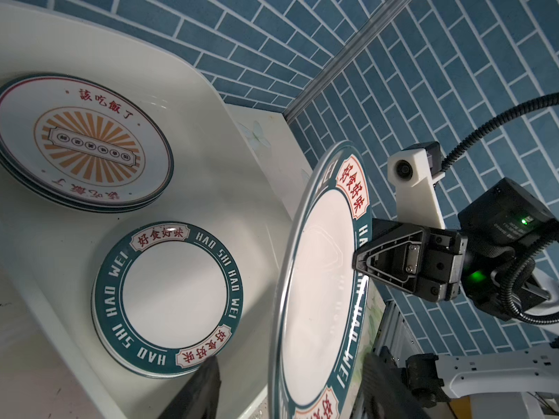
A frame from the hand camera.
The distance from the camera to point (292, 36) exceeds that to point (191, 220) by 181 mm.
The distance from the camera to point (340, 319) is 188 mm.
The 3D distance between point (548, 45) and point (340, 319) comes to 753 mm.
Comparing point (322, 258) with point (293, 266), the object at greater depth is point (322, 258).
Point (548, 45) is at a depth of 517 mm.
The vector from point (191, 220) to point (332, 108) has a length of 620 mm.
